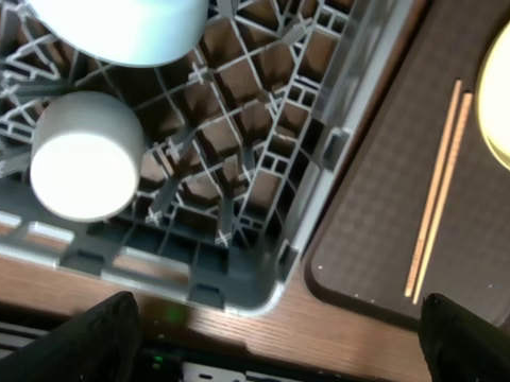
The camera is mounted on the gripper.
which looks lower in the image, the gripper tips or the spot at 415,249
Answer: the gripper tips
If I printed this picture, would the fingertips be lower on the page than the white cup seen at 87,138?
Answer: yes
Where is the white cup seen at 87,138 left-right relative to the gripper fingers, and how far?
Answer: left 0.106m
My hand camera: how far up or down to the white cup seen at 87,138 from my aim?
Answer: up 0.014m
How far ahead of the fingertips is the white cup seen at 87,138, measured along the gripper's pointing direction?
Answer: about 0.116m
